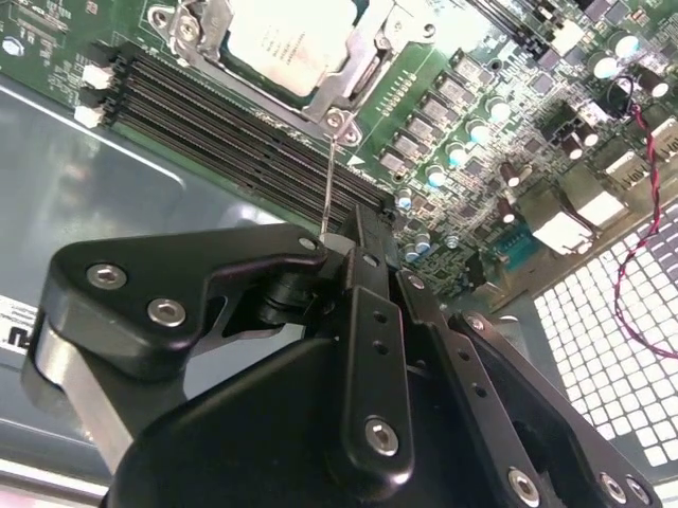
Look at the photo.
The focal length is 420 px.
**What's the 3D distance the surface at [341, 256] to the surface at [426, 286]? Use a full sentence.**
distance from the surface at [341, 256] to the surface at [426, 286] is roughly 2.7 centimetres

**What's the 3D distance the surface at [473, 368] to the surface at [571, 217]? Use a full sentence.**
distance from the surface at [473, 368] to the surface at [571, 217] is roughly 13.4 centimetres

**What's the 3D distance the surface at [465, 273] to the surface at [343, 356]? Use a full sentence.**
distance from the surface at [465, 273] to the surface at [343, 356] is roughly 19.4 centimetres

